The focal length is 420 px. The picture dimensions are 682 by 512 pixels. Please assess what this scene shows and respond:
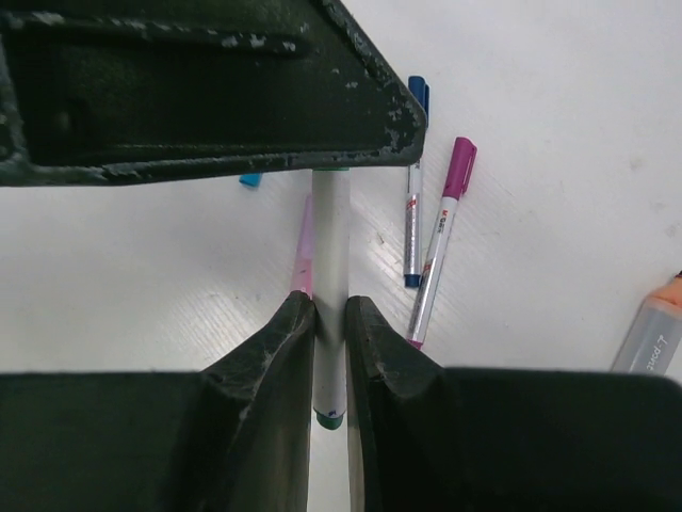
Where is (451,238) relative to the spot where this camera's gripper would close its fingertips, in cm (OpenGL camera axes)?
(7.5, 2.8, -11.9)

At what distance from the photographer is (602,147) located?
26.8 centimetres

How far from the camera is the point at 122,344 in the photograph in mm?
277

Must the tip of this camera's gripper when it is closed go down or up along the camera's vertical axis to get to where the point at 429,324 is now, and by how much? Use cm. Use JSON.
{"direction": "down", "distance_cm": 2.6}

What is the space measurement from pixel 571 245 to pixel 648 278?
0.05 meters

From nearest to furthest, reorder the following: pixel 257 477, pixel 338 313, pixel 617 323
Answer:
pixel 257 477 < pixel 338 313 < pixel 617 323

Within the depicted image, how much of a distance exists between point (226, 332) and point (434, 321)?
5.24 inches

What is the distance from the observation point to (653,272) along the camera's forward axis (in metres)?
0.25

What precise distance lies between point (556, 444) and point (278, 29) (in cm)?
8.0

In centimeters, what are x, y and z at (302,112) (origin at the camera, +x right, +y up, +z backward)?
(-0.8, 2.9, -8.7)

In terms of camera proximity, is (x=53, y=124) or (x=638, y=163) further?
(x=638, y=163)

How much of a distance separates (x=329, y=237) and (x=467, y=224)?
0.16 meters

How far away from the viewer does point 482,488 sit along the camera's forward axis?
0.094 feet

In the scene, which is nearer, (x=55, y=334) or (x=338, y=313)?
(x=338, y=313)

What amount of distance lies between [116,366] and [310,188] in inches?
6.88

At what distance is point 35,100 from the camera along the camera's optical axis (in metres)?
0.07

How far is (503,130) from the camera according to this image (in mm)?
277

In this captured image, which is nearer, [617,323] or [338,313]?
[338,313]

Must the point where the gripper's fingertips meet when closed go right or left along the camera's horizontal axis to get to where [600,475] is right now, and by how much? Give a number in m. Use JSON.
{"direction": "right", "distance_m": 0.021}

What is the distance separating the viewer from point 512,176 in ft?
0.89

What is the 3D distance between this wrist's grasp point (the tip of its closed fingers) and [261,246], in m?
0.14

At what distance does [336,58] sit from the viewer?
0.283 feet

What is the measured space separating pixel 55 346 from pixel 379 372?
287 millimetres

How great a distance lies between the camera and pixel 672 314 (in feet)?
0.77

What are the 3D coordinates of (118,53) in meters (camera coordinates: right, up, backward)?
(-0.038, 0.034, -0.071)

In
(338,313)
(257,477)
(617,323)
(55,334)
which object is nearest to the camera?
(257,477)

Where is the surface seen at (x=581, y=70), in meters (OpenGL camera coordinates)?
(0.163, 0.122, -0.278)
